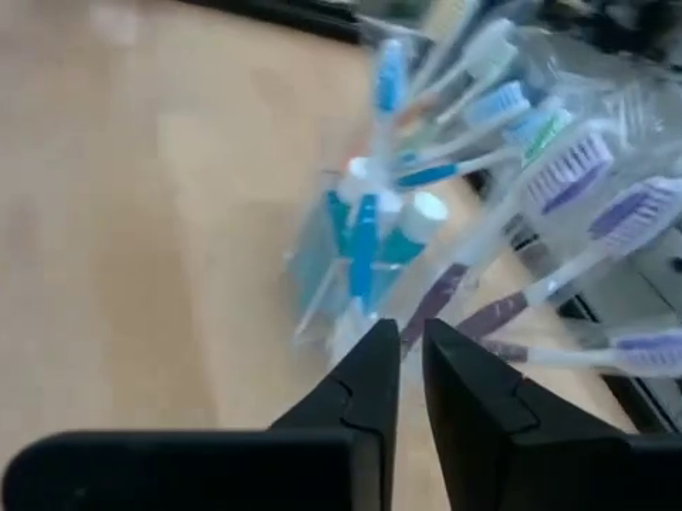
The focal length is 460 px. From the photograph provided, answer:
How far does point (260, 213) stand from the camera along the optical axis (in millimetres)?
339

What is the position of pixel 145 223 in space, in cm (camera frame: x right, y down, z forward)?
(-12.3, -2.0, 29.5)

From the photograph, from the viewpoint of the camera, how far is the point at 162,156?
340 mm

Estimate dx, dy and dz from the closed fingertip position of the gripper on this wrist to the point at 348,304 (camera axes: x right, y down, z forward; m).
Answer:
(-0.012, 0.005, 0.115)

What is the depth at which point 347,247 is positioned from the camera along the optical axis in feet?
0.74

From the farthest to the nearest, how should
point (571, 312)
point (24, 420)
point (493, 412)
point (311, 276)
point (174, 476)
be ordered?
1. point (571, 312)
2. point (311, 276)
3. point (24, 420)
4. point (493, 412)
5. point (174, 476)

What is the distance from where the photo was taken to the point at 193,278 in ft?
0.92

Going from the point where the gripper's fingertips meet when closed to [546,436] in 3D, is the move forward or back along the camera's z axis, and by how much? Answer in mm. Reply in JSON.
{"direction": "back", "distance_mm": 54}

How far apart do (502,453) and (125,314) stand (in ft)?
0.77

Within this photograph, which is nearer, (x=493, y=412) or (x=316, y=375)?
(x=493, y=412)

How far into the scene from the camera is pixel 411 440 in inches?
10.26

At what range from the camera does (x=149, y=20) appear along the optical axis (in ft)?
1.51

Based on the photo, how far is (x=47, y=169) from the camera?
295mm

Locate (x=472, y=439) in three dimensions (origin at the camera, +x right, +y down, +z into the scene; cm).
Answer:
(2.0, 2.8, 6.9)

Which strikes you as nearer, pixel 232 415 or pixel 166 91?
pixel 232 415

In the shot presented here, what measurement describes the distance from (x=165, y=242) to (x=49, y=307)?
0.07 m

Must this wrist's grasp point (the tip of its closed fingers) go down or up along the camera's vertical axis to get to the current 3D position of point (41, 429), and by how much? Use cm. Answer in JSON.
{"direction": "down", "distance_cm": 5.6}

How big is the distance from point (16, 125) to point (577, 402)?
432 mm

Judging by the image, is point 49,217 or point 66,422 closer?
point 66,422

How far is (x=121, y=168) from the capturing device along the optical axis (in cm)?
31.8

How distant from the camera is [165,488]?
36 mm

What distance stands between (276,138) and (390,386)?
14.36 inches

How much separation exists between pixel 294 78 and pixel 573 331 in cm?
37.1

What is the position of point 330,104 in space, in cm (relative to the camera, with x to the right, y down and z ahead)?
(-1.1, -15.9, 48.4)

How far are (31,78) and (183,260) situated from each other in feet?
0.63

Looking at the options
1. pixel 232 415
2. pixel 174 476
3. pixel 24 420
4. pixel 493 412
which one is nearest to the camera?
pixel 174 476

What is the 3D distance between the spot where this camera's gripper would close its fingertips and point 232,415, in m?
0.16
